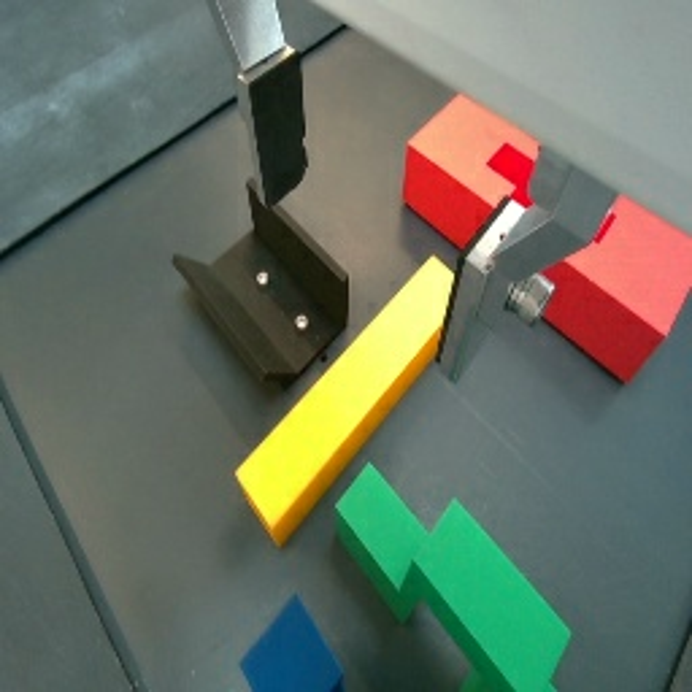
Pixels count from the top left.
How far away from the viewer does pixel (539, 412) sit in mm? Answer: About 324 mm.
How far away from the viewer does the fixture at (266, 293) sit in mm? Answer: About 366 mm.
How far away from the viewer does the red board at (466, 163) sit in mm? Answer: About 366 mm.
How far away from the viewer does pixel (455, 409) sit in mm? Answer: About 326 mm.
